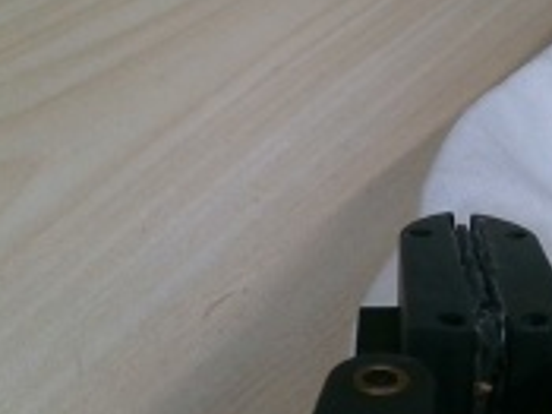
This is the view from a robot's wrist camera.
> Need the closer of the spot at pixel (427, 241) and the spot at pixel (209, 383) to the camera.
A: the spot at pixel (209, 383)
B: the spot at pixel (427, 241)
B
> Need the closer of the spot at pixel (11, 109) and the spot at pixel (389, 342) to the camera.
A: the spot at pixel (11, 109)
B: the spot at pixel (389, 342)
B
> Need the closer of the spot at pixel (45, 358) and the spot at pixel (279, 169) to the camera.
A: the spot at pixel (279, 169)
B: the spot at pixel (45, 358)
B
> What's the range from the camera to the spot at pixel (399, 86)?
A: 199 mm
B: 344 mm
A
